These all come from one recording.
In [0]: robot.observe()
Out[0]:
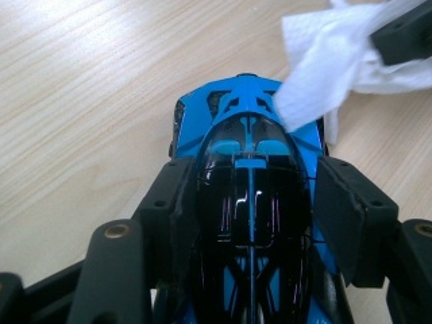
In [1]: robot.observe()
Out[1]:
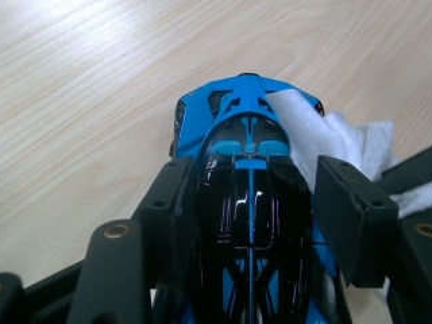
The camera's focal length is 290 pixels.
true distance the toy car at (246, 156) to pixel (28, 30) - 185 mm.
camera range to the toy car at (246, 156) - 103 mm.
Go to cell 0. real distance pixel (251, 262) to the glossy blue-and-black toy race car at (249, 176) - 29 mm.
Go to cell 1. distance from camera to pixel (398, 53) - 174 mm.
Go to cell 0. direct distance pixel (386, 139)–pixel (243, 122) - 79 mm.
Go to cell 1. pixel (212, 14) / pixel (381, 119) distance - 127 mm.
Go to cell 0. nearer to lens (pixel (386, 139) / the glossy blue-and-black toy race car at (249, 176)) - The glossy blue-and-black toy race car at (249, 176).
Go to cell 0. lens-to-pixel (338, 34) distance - 124 mm.
